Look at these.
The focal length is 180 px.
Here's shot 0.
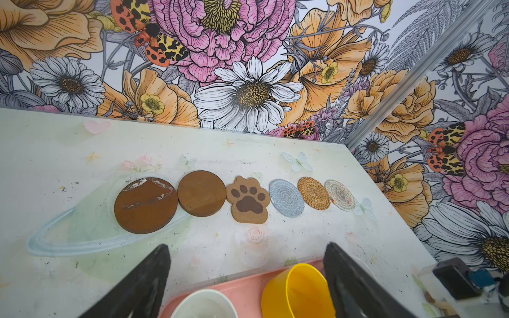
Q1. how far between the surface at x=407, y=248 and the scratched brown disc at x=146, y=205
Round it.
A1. 72 cm.

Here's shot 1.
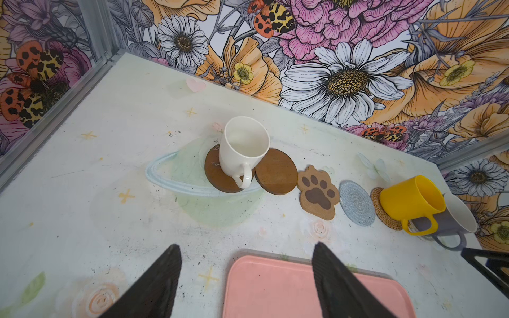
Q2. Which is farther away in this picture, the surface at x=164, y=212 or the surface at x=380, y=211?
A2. The surface at x=380, y=211.

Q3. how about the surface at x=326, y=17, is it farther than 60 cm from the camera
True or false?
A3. False.

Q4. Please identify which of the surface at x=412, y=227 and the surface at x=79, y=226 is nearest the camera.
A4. The surface at x=79, y=226.

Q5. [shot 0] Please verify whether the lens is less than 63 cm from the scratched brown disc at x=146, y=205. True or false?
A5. True.

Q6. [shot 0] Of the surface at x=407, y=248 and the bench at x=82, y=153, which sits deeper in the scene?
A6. The surface at x=407, y=248.

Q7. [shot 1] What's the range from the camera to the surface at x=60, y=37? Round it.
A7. 36 cm.

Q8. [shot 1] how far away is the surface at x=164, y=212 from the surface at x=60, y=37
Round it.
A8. 39 cm.

